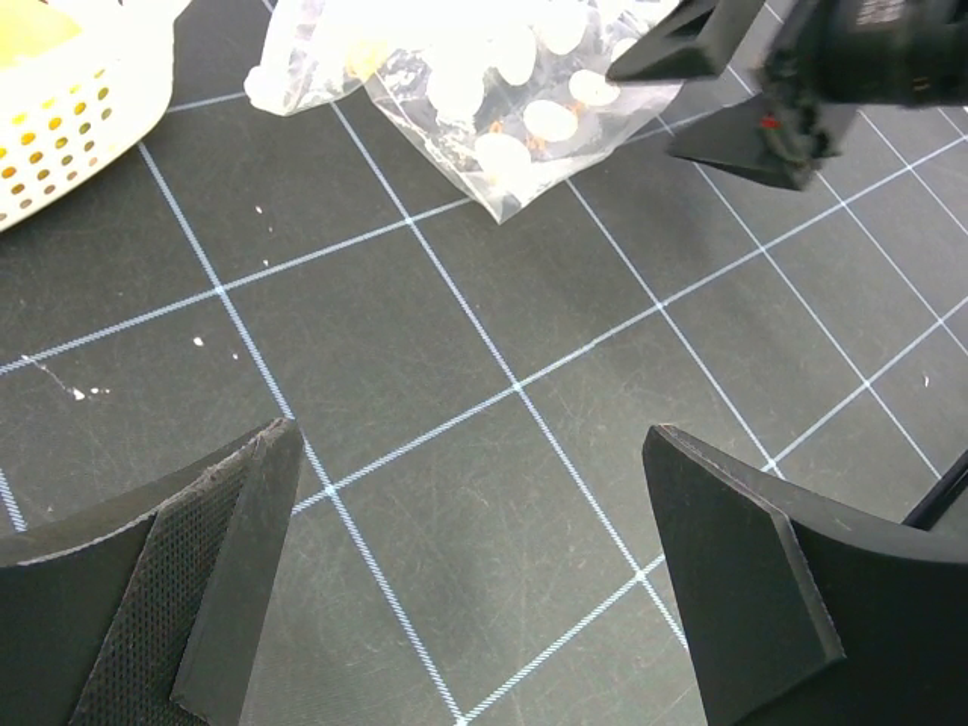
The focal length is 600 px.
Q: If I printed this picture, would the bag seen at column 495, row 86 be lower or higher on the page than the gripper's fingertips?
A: The bag seen at column 495, row 86 is higher in the picture.
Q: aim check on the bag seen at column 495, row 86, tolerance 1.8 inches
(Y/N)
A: Y.
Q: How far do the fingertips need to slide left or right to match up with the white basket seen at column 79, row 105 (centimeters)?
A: 15.7 centimeters to the left, more or less.
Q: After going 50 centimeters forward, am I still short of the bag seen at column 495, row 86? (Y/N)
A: N.
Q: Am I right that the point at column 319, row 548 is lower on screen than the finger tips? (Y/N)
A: Y.
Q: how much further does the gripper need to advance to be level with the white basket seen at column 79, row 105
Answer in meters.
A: The white basket seen at column 79, row 105 is 0.149 meters ahead.
